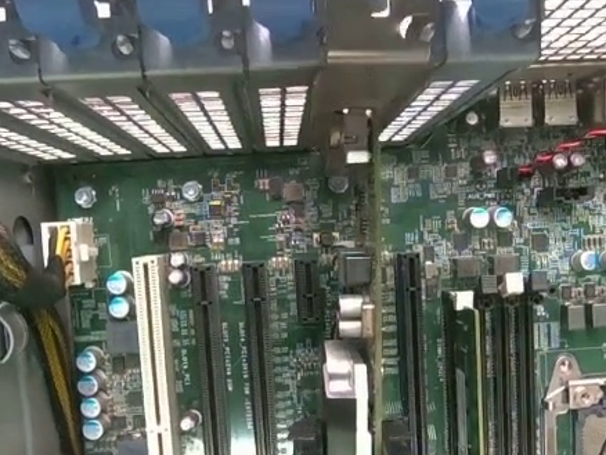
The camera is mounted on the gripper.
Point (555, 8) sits 5.7 in from the camera.
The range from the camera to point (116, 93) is 4.9 in.
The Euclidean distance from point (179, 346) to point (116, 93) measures 4.9 in.
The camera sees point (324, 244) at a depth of 8.7 in.
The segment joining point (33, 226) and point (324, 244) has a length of 4.4 in.
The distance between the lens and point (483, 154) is 8.5 in.
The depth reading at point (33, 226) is 8.3 in.
